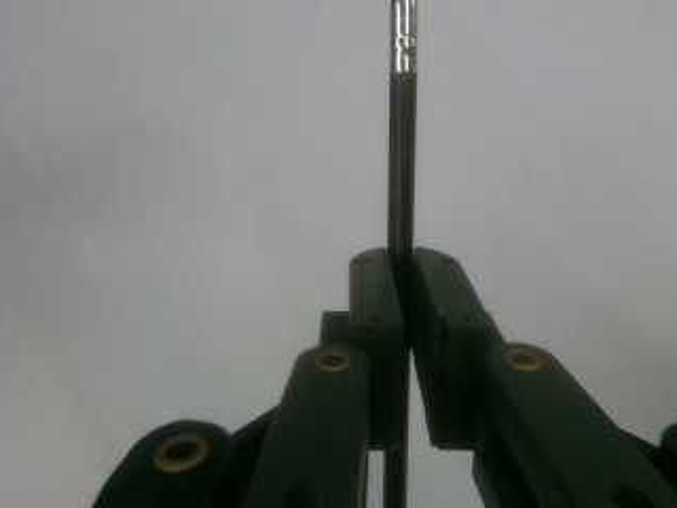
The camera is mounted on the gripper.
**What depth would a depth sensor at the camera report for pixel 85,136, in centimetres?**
Approx. 29.0 cm

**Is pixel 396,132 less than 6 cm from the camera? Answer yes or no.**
No

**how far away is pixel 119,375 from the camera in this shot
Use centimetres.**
Approx. 21.9 cm

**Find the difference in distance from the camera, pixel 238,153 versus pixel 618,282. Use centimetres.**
Approx. 6.9 cm

